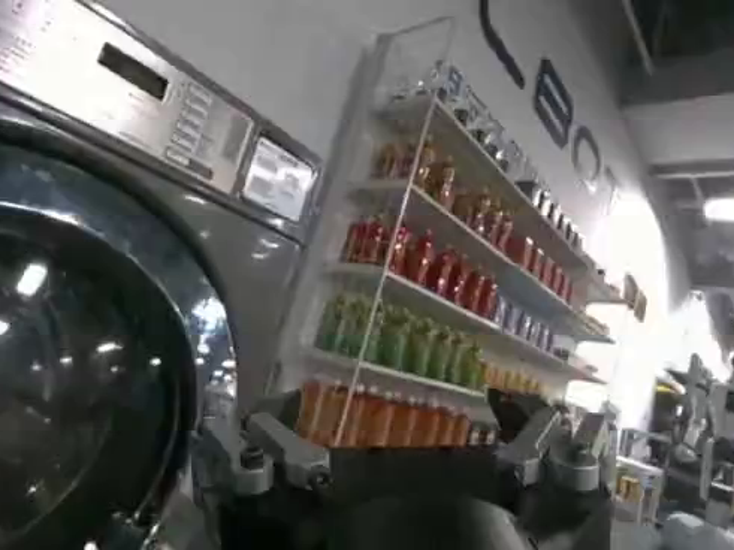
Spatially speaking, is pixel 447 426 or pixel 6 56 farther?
pixel 447 426

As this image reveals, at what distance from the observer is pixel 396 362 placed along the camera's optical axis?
1862 mm

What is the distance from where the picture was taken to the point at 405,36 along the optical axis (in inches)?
79.07

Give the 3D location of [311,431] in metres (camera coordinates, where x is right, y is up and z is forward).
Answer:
(-0.199, -0.562, 1.774)

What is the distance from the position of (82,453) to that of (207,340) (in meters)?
0.207

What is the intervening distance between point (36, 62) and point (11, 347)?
1.017 ft

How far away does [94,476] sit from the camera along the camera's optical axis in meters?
0.619

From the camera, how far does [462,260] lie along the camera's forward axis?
227.7 centimetres

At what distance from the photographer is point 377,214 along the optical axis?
193.7 cm

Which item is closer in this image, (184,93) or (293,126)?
(184,93)

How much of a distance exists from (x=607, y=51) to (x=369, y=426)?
381.7cm

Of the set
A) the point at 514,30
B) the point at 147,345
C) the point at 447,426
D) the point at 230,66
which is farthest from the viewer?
the point at 514,30

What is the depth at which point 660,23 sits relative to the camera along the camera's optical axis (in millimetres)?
4261

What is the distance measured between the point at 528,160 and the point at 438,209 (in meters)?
1.520

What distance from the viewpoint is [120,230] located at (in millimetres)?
545

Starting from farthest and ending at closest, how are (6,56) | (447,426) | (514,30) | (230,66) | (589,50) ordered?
(589,50), (514,30), (447,426), (230,66), (6,56)

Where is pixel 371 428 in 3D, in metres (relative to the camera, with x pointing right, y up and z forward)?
(0.017, -0.572, 1.837)

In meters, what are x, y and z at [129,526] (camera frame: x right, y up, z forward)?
(-0.279, -0.296, 0.576)

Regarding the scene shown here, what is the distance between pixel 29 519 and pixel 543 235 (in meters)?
2.629

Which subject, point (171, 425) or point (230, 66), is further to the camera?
point (230, 66)

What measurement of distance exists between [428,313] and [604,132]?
2959 mm

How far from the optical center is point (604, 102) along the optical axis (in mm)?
4063

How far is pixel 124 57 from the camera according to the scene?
20.41 inches
